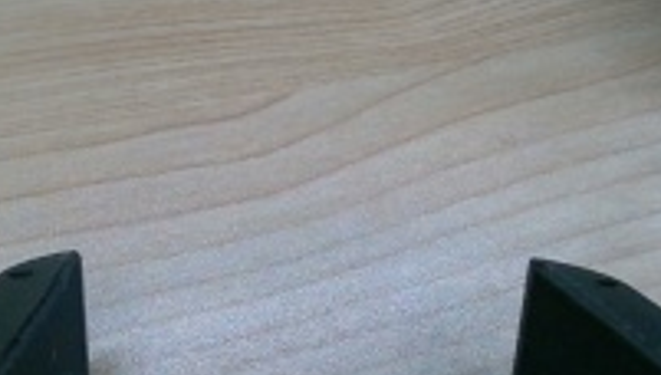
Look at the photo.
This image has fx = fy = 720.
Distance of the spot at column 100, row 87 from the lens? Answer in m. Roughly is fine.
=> About 0.14 m
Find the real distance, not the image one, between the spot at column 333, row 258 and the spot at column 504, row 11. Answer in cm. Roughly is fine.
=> About 7 cm
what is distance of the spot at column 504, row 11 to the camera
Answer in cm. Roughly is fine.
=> About 16 cm
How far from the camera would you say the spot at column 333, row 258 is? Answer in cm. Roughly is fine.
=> About 12 cm
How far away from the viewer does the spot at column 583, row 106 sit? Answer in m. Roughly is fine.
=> About 0.15 m
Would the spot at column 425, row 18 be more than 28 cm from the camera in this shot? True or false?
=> False
